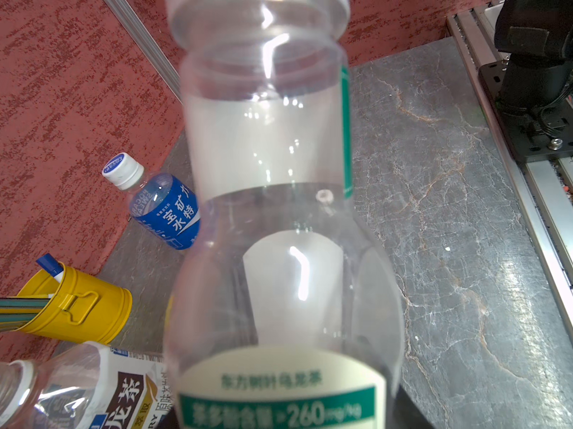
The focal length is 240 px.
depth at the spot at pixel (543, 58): 26 cm
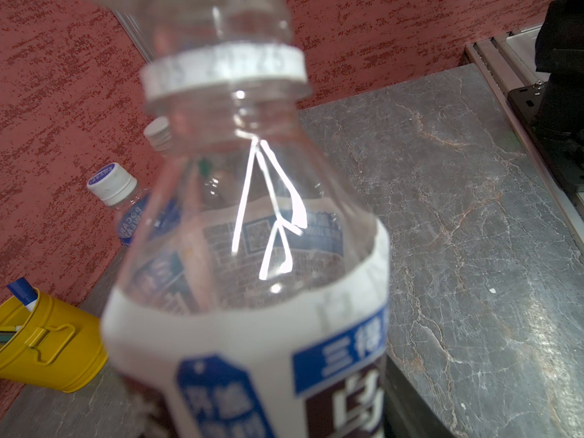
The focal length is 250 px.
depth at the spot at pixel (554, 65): 24 cm
